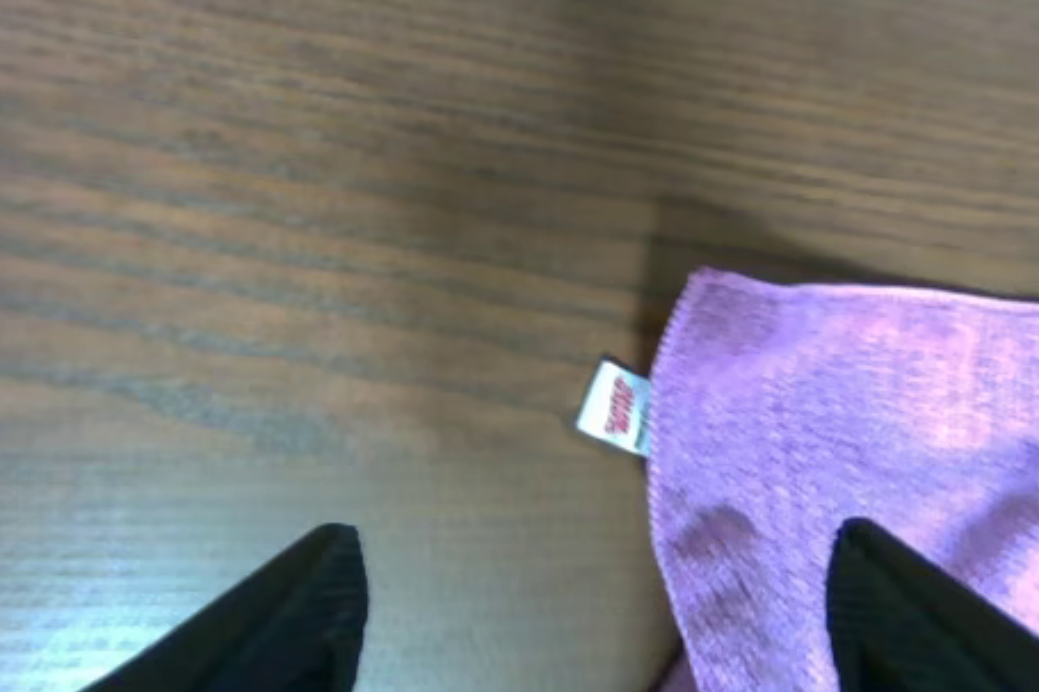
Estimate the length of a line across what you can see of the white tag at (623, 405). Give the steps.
Real span ≈ 2.0 cm
Endpoints: (610, 441), (636, 375)
Span in the image = sqrt((636 - 610)^2 + (441 - 375)^2) = 71 px
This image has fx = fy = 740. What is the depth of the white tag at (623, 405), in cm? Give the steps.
Distance = focal length * real span / span in the image = 740 * 2.0 / 71 = 20.8 cm
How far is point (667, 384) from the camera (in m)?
0.195
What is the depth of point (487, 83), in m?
0.204
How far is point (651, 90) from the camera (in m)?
0.218
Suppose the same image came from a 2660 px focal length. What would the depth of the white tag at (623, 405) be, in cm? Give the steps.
Distance = focal length * real span / span in the image = 2660 * 2.0 / 71 = 74.9 cm
